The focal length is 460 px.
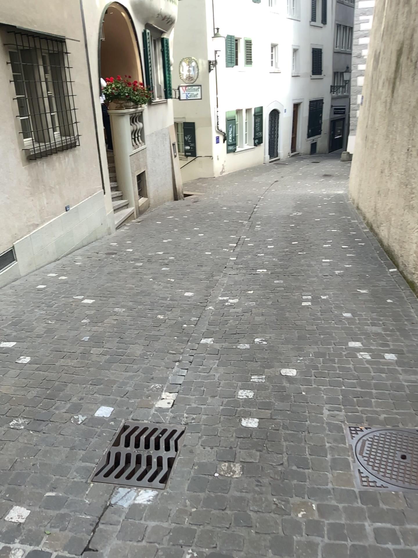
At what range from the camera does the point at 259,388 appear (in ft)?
9.75

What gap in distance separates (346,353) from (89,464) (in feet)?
6.50

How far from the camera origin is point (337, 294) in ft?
15.2

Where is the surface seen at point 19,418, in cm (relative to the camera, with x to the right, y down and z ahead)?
(-109, 84, 268)

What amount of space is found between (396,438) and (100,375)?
6.21 ft

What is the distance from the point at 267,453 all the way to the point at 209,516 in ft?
1.63

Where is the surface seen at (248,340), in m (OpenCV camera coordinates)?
(0.32, 0.54, 3.70)

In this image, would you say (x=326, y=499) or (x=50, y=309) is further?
(x=50, y=309)

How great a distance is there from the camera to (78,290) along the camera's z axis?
494 cm

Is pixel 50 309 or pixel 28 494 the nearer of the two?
pixel 28 494

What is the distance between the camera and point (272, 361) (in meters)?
3.32

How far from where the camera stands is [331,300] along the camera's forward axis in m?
4.48

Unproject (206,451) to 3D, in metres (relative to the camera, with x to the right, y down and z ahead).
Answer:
(-0.01, 0.92, 2.40)

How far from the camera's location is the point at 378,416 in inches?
103

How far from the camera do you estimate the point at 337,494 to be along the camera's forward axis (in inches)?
80.9

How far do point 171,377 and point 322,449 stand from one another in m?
1.16

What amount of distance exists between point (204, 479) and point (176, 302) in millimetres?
2486

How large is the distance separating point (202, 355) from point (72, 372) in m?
0.94

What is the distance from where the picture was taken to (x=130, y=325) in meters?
4.05

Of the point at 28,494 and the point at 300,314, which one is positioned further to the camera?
the point at 300,314

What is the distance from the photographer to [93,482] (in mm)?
2186
